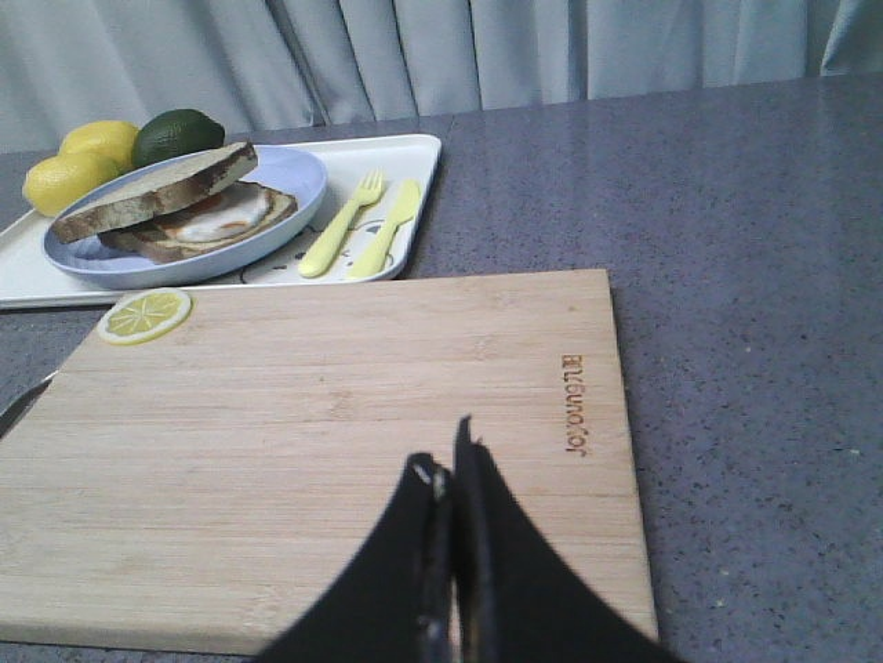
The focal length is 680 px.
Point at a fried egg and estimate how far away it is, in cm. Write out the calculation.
Pixel: (235, 210)
Edges: (172, 237), (269, 194)
Size in pixels = √((269 − 172)² + (237 − 194)²) = 106 px
Real size ≈ 8.1 cm
Depth = focal length × real size / size in pixels = 680 × 8.1 / 106 = 52.0 cm
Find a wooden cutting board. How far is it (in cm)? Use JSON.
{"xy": [200, 473], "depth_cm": 32.8}
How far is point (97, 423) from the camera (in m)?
0.37
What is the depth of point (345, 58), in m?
0.73
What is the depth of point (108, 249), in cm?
54.2
